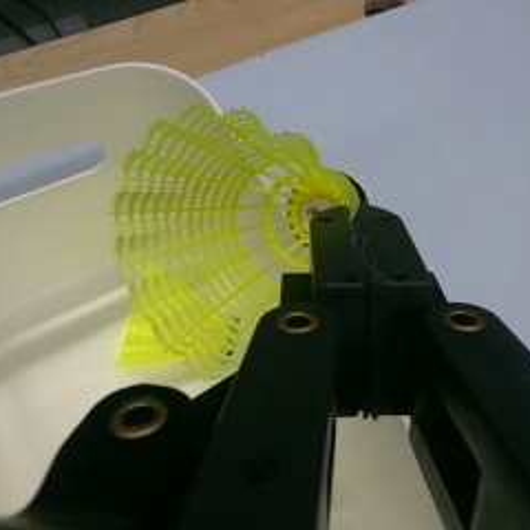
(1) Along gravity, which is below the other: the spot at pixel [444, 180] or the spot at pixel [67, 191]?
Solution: the spot at pixel [444, 180]
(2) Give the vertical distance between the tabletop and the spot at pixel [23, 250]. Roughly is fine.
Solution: 5 centimeters
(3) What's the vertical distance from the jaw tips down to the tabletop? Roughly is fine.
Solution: 21 centimeters
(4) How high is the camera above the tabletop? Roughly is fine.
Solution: 31 centimeters
